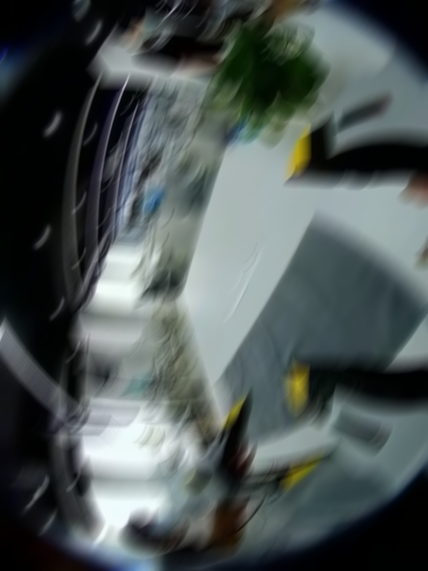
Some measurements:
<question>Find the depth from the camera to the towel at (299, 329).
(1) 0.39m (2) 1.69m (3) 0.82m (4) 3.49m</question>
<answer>(1) 0.39m</answer>
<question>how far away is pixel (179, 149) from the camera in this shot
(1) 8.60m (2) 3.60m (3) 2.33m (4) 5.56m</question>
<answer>(3) 2.33m</answer>
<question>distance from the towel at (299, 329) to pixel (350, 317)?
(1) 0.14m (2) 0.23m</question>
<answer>(1) 0.14m</answer>
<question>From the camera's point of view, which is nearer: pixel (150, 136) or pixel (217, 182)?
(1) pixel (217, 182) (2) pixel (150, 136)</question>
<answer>(1) pixel (217, 182)</answer>
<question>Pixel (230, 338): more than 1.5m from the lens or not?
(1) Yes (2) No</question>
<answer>(2) No</answer>
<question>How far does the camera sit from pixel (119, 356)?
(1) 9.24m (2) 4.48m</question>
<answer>(2) 4.48m</answer>
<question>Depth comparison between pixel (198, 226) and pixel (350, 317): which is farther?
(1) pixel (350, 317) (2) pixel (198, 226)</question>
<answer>(2) pixel (198, 226)</answer>
